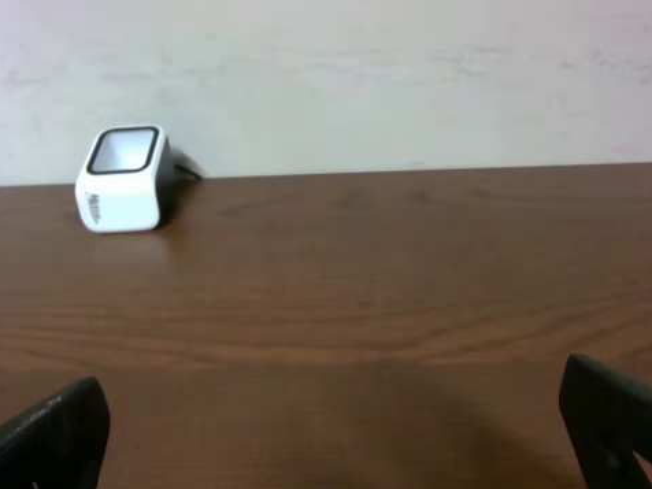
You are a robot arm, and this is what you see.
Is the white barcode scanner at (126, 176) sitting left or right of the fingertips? left
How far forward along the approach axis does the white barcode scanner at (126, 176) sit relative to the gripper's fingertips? about 38.7 cm
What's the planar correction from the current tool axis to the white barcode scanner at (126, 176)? 21.1 cm to the left; 5.8 cm down
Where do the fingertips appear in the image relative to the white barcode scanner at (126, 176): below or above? below
